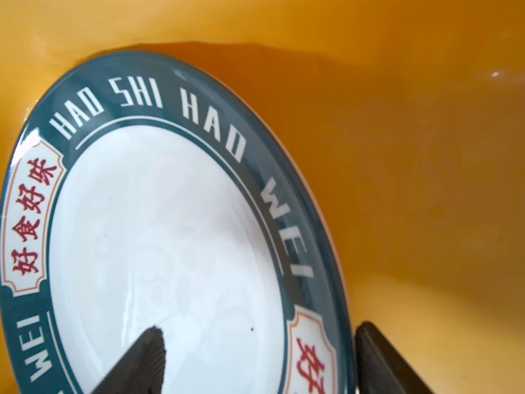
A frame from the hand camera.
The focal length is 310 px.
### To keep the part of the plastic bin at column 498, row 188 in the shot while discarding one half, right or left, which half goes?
Left.

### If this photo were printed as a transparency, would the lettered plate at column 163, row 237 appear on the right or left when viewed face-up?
Left.

